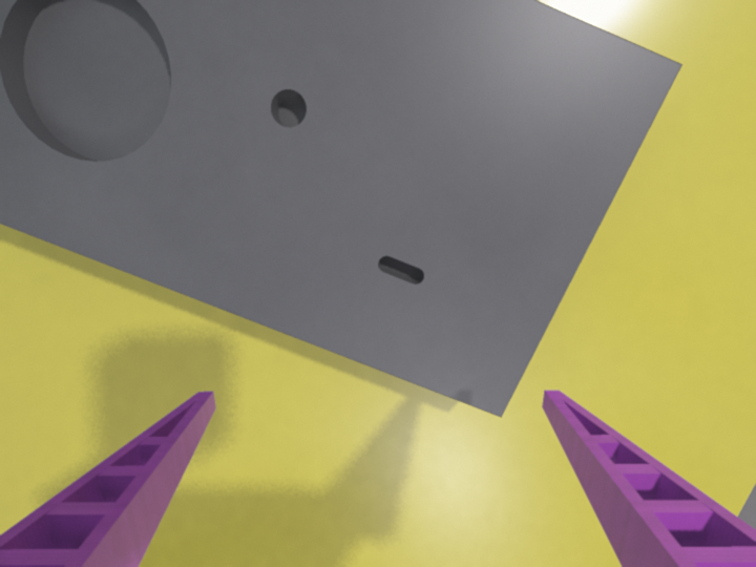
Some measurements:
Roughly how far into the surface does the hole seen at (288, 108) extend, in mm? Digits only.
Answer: 9
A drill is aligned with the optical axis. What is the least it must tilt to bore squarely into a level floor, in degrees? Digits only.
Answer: 13
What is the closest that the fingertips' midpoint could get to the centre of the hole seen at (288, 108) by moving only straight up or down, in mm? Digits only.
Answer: 75
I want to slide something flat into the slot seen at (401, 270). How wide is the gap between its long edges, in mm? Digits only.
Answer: 5
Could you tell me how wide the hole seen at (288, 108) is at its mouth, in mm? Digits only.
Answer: 10
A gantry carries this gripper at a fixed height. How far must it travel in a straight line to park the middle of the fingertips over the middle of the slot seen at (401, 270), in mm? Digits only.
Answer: 25
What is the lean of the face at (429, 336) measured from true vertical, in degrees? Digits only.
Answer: 90
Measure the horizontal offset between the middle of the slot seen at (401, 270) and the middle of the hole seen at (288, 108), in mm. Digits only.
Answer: 56
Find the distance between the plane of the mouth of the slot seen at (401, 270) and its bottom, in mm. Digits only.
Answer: 8
